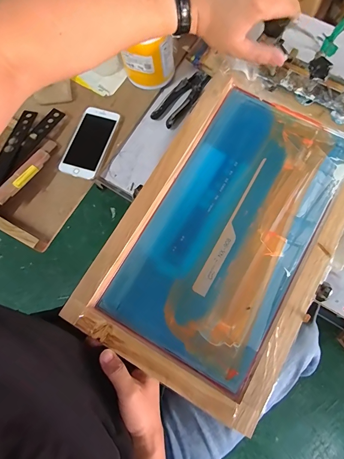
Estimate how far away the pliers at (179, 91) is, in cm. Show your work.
Edge pixels: (210, 76), (165, 126)
Actual span parallel to the image plane ≈ 14.4 cm
Span in pixels = √((210 − 165)² + (126 − 76)²) = 67 px
Focal length ≈ 290 px
Distance from the camera = focal length × actual span ÷ span in pixels = 290 × 14.4 ÷ 67 = 62.3 cm
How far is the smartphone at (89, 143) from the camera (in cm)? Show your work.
Edge pixels: (105, 109), (74, 177)
Actual span parallel to the image plane ≈ 15.0 cm
Span in pixels = √((105 − 74)² + (177 − 109)²) = 75 px
Distance from the camera = focal length × actual span ÷ span in pixels = 290 × 15.0 ÷ 75 = 58.0 cm
